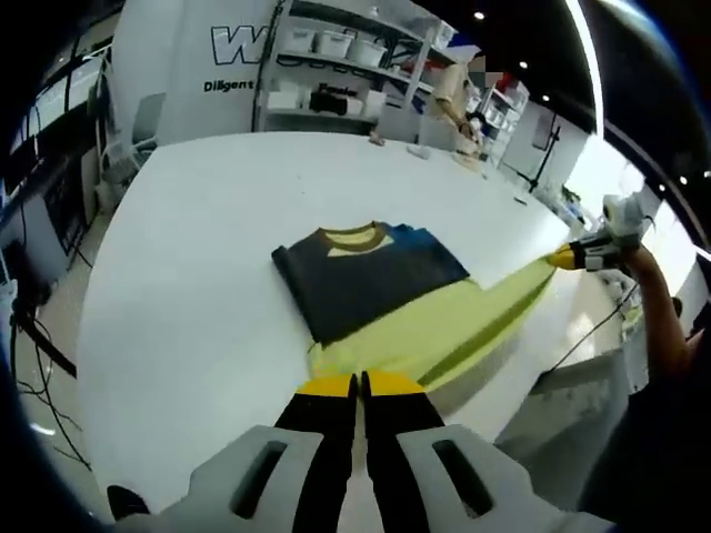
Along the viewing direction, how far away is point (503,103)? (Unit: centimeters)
288.9
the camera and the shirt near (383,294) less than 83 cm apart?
yes
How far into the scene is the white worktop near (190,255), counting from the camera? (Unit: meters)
0.310
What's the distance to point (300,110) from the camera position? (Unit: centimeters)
167.6
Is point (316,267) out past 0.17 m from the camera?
yes
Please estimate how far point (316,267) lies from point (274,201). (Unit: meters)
0.218
